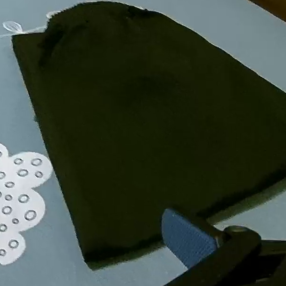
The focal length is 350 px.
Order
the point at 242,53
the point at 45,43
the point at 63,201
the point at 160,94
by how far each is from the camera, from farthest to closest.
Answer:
the point at 242,53 → the point at 45,43 → the point at 160,94 → the point at 63,201

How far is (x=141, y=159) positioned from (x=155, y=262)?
0.09 metres

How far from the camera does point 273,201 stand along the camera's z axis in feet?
0.96

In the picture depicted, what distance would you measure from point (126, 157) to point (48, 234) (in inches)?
3.53

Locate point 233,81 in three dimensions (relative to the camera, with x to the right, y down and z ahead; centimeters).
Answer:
(9.5, -6.1, 35.0)

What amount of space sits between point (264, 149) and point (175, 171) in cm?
8.5

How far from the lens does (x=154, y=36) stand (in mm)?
406

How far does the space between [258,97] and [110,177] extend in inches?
6.65

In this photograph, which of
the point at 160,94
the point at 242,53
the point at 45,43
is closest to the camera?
the point at 160,94

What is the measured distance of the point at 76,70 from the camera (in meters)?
0.37

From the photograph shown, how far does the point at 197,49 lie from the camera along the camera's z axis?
384 mm

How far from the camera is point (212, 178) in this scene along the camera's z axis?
280mm

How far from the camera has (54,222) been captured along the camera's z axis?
26.5 centimetres

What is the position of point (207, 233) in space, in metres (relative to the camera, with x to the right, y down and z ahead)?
(0.021, 0.028, 0.107)

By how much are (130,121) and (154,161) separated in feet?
0.17

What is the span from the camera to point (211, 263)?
0.08 metres

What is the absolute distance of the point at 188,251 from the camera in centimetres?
11.5

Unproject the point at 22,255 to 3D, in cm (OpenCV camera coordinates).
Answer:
(-8.5, 8.4, 23.9)

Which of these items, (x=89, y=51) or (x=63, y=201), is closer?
(x=63, y=201)

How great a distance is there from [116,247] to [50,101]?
17.7 centimetres

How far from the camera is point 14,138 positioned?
0.33 m

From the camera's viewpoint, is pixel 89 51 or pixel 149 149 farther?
pixel 89 51
